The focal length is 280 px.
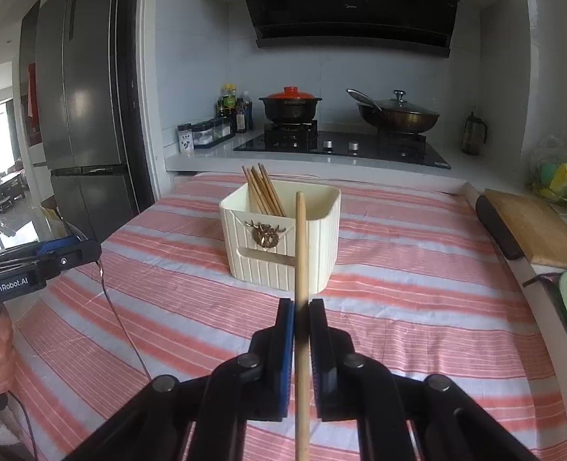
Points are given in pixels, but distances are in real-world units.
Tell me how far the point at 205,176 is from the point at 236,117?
0.525 metres

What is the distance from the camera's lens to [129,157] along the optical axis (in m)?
0.906

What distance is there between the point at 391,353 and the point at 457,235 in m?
0.356

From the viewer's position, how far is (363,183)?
0.773m

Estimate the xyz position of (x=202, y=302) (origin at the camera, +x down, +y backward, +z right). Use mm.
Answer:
(107, -389, -122)

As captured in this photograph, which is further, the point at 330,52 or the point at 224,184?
the point at 330,52

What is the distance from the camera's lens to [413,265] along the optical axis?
0.433 m

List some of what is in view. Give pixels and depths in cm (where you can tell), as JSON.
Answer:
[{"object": "wooden board", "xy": [538, 232]}, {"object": "single wooden chopstick", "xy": [301, 245]}, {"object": "fridge", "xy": [80, 102], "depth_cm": 86.6}, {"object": "holder", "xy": [279, 232], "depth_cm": 35.6}]

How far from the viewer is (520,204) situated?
47.8 centimetres

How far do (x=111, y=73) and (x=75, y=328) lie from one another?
0.909m

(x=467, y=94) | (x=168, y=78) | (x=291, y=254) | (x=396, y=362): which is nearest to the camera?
(x=396, y=362)

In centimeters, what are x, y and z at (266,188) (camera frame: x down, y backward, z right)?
(-7.0, -46.0, -3.0)

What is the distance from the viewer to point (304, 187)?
17.76 inches

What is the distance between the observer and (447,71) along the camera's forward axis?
0.947m

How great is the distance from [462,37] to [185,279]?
4.715 feet

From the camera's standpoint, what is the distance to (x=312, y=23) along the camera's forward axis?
924 mm

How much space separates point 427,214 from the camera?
59.7 cm

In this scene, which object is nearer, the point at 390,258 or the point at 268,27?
the point at 390,258
